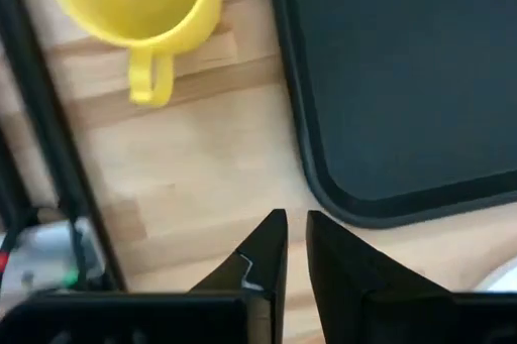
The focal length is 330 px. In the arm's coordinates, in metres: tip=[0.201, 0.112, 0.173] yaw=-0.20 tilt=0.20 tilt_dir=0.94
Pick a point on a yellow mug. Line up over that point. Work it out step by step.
Yellow mug: pixel (154, 17)
Where the gripper would land: (260, 155)
Gap right in the image ≈ -0.085 m
Gap up in the image ≈ 0.113 m
Image right, in the arm's axes = (cos(yaw), sin(yaw)) = (cos(-0.20), sin(-0.20)) = (0.980, -0.199)
Image up, in the arm's axes = (-sin(yaw), cos(yaw)) = (0.199, 0.980)
Move = gap right × image right + gap up × image up = -0.085 × (0.980, -0.199) + 0.113 × (0.199, 0.980) = (-0.061, 0.128) m
Target = tip + move = (0.201, 0.112) + (-0.061, 0.128) = (0.140, 0.240) m
Length of the move = √((-0.061)² + 0.128²) = 0.142 m
Already lined up (within 0.02 m)? 0.142 ≥ 0.02, so no
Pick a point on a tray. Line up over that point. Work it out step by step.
Tray: pixel (435, 67)
Where the gripper would land: (260, 155)
Gap right in the image ≈ 0.151 m
Gap up in the image ≈ 0.076 m
Image right, in the arm's axes = (cos(yaw), sin(yaw)) = (cos(-0.20), sin(-0.20)) = (0.980, -0.199)
Image up, in the arm's axes = (-sin(yaw), cos(yaw)) = (0.199, 0.980)
Move = gap right × image right + gap up × image up = 0.151 × (0.980, -0.199) + 0.076 × (0.199, 0.980) = (0.163, 0.044) m
Target = tip + move = (0.201, 0.112) + (0.163, 0.044) = (0.364, 0.156) m
Length of the move = √(0.163² + 0.044²) = 0.169 m
Already lined up (within 0.02 m)? 0.169 ≥ 0.02, so no
